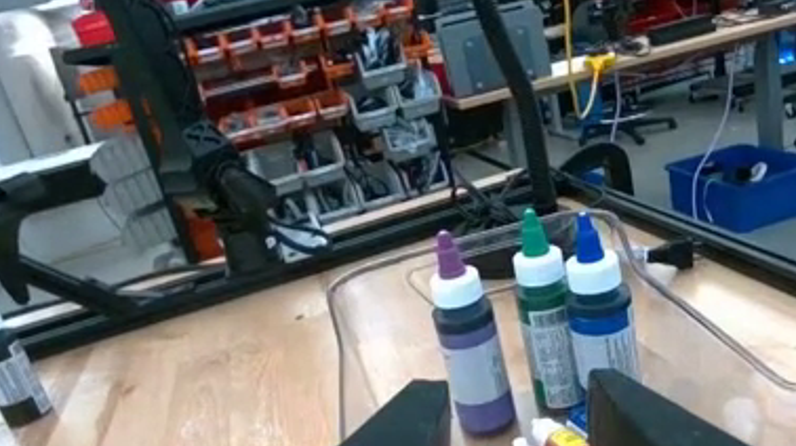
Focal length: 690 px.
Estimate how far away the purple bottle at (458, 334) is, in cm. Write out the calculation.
Real size ≈ 3.2 cm
Edge pixels: (438, 339), (496, 326)
Size in pixels = √((496 − 438)² + (339 − 326)²) = 59 px
Depth = focal length × real size ÷ size in pixels = 690 × 3.2 ÷ 59 = 37.4 cm
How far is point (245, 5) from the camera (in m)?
2.13
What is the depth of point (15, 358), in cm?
55.8
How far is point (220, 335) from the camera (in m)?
0.65
